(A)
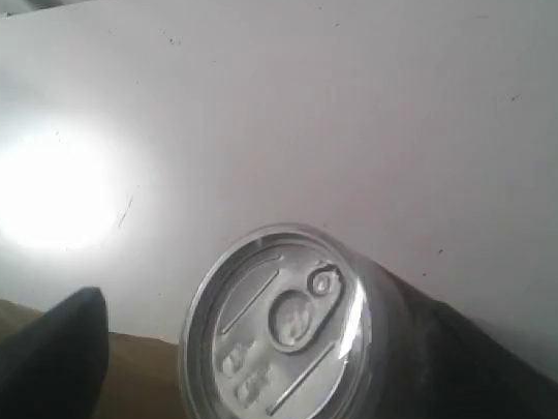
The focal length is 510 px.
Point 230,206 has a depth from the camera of 33.5 cm.
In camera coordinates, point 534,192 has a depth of 21.6 cm.
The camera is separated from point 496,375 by 8.8 cm.
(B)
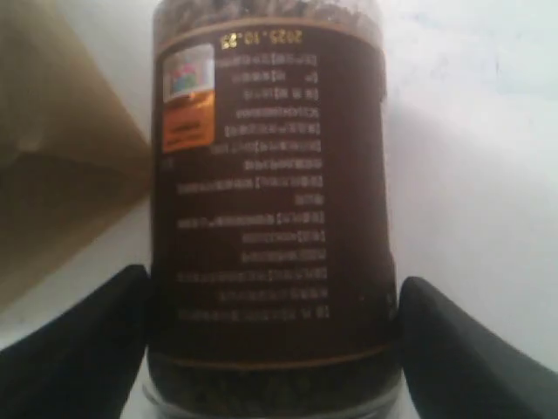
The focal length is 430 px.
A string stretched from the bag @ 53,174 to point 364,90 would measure 9.4 cm.
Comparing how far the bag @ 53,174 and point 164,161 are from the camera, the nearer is point 164,161.
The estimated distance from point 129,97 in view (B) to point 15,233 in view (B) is 6.7 cm.
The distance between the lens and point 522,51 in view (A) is 24.1 cm.
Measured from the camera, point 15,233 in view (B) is 13.1 cm away.
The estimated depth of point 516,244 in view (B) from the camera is 13.9 cm.
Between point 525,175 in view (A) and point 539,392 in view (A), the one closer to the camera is point 539,392 in view (A).
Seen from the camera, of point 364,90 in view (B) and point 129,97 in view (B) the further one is point 129,97 in view (B).
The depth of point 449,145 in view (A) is 24.8 cm.
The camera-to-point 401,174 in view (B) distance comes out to 14.8 cm.
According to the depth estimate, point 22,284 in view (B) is 16.6 cm from the camera.
